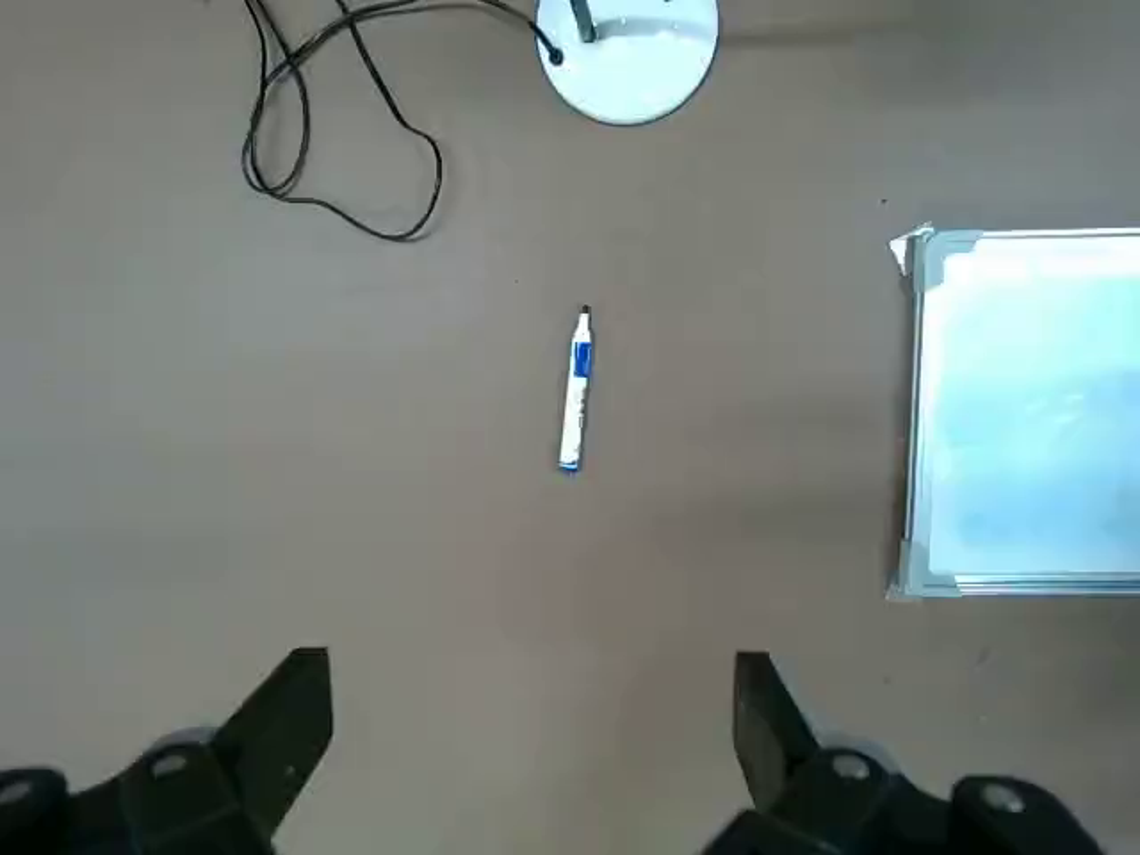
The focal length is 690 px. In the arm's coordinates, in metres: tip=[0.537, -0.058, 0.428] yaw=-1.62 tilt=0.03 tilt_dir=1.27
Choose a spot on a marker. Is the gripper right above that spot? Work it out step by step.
Marker: pixel (583, 342)
Spot straight below the gripper: (586, 437)
Gap right in the picture: about -0.003 m
Gap up in the picture: about 0.078 m
Picture right, in the arm's axes = (cos(yaw), sin(yaw)) = (cos(-1.62), sin(-1.62)) = (-0.049, -0.999)
Picture up, in the arm's axes = (-sin(yaw), cos(yaw)) = (0.999, -0.049)
Move = gap right * picture right + gap up * picture up = -0.003 * (-0.049, -0.999) + 0.078 * (0.999, -0.049) = (0.078, -0.001) m
Goal = tip + move = (0.537, -0.058) + (0.078, -0.001) = (0.615, -0.059) m
Length of the move = sqrt(0.078^2 + (-0.001)^2) = 0.078 m
Lined up (within 0.02 m)? 0.078 >= 0.02, so no
